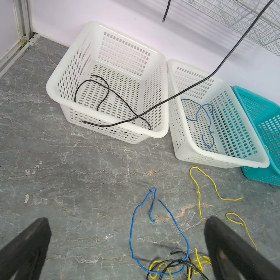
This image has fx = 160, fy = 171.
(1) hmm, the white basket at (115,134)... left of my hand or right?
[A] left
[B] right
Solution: A
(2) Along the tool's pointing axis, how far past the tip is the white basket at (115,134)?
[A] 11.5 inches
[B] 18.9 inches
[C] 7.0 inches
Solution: A
